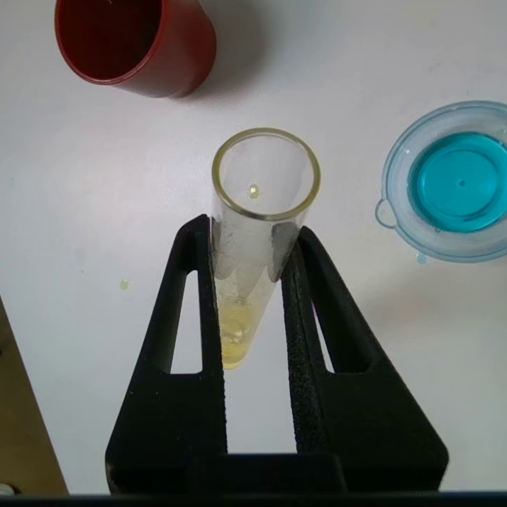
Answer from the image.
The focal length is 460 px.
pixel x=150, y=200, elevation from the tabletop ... 0.0 cm
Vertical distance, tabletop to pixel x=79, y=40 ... 7.6 cm
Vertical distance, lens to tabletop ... 33.3 cm
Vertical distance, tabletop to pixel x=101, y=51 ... 5.6 cm
